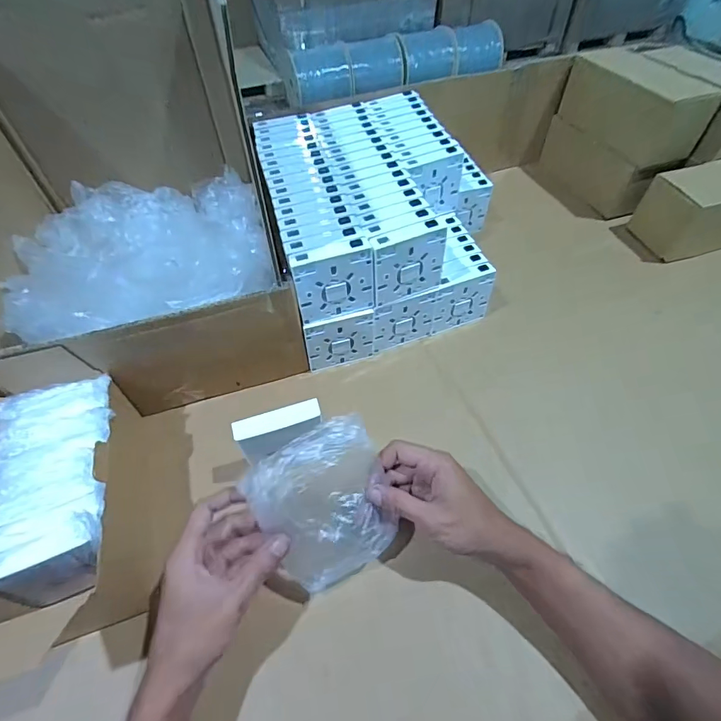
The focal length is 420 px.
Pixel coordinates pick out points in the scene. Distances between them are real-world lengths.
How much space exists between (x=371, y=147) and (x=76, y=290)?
1.283 ft

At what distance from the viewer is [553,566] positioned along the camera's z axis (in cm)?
33.5

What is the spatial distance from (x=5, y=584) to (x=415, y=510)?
332 mm

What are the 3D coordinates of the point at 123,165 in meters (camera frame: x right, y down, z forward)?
(-0.324, -0.266, 0.571)

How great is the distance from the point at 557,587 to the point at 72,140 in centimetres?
72.2

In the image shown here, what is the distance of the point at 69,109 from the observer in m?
0.51

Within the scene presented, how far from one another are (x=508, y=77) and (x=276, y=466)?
2.395 ft

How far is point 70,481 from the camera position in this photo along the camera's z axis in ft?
1.17

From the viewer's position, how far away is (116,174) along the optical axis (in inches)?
22.58

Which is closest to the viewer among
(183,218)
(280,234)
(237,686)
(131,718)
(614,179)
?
(131,718)

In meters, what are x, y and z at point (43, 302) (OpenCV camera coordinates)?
(-0.311, -0.057, 0.410)

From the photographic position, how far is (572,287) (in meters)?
0.62

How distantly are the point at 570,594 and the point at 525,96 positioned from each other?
77.5 cm

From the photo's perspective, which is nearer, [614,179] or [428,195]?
[428,195]

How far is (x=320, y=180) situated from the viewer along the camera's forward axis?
0.51 metres

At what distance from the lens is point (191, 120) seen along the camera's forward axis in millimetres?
554

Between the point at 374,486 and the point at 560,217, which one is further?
the point at 560,217

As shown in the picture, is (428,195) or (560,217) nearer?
(428,195)

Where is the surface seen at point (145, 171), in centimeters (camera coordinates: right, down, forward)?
(-29.9, -26.4, 58.3)

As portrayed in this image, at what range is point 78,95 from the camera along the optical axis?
502mm

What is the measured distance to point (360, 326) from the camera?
514mm

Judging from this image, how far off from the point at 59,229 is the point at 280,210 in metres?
0.30

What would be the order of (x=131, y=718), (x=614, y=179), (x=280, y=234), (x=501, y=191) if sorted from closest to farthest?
1. (x=131, y=718)
2. (x=280, y=234)
3. (x=614, y=179)
4. (x=501, y=191)
